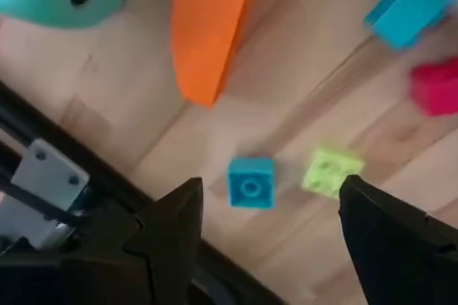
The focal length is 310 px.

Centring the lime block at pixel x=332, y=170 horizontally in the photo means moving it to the left.
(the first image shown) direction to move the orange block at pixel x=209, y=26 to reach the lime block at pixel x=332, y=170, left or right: right
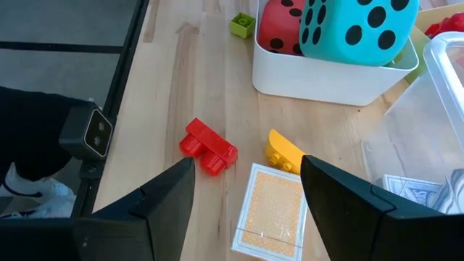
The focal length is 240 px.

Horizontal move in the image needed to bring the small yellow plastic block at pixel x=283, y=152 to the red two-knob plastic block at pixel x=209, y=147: left.
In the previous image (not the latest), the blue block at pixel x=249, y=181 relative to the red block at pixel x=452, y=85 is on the left.
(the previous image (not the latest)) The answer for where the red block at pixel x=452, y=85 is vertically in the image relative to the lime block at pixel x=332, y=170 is up.
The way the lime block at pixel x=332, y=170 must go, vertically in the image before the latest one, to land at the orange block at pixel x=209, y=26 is up.
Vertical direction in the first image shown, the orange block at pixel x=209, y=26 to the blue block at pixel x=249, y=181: down.
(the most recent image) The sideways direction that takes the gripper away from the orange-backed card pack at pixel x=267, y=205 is left.
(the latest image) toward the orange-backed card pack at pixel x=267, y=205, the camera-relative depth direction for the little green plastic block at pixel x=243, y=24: closer
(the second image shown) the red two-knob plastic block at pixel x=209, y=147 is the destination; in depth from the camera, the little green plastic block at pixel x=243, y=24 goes closer
